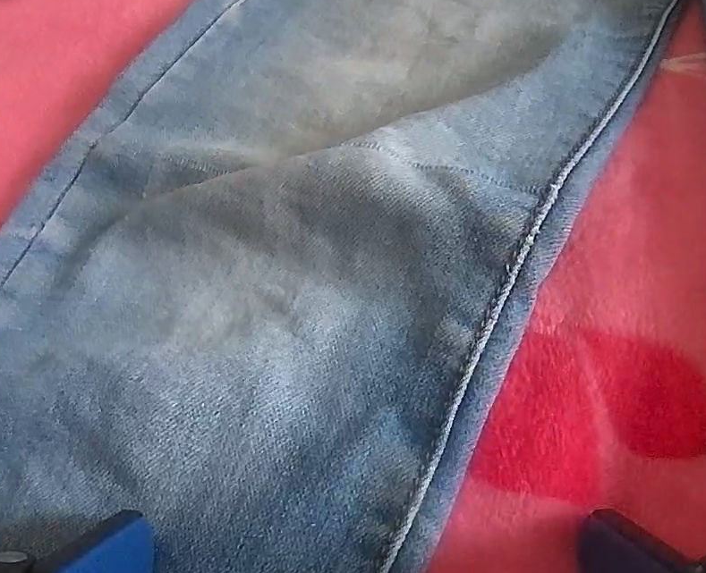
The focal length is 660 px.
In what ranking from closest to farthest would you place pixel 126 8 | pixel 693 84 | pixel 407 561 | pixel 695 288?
pixel 407 561 < pixel 695 288 < pixel 693 84 < pixel 126 8

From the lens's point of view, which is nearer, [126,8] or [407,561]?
[407,561]

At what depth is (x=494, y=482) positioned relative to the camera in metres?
0.146

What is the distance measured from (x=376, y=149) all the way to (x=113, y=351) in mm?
97

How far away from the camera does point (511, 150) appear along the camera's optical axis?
204 mm

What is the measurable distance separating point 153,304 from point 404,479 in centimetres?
8.4

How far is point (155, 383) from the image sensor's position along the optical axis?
16.5 cm

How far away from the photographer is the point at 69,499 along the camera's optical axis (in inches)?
5.83

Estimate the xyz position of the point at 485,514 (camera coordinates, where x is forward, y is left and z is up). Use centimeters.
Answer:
(14.1, -3.0, -5.0)

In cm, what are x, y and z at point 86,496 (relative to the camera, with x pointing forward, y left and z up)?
(14.8, 6.5, -5.0)

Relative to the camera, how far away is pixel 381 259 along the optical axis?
182mm

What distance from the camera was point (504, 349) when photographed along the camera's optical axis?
0.539 feet

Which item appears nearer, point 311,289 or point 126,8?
point 311,289

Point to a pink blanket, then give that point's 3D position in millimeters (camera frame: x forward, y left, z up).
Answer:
[599,300], at (172, -66, -3)

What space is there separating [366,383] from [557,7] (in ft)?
0.608

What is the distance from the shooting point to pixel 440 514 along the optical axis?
0.463ft

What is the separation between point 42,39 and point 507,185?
8.98 inches

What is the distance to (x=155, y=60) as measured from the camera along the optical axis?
249 millimetres
